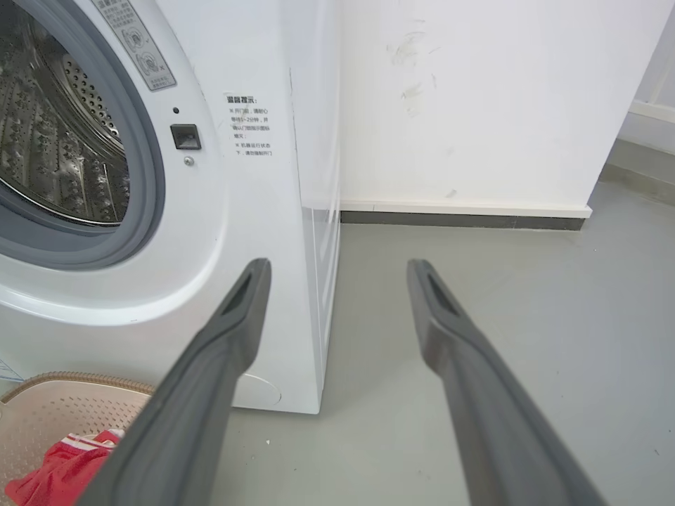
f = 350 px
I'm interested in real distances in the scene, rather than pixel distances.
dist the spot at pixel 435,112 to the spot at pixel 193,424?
871mm.
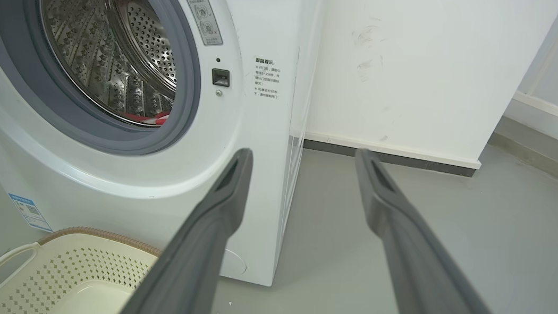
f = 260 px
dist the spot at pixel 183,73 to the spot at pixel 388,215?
334mm.
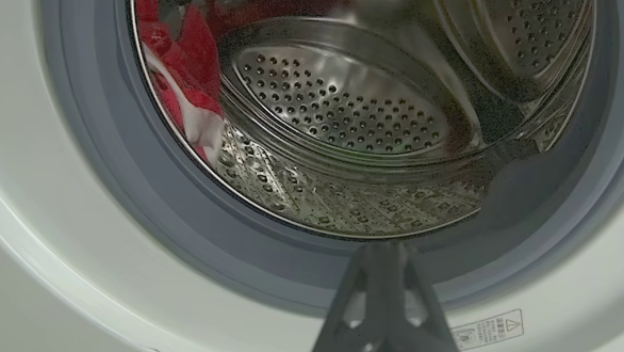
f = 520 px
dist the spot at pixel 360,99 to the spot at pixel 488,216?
355mm.
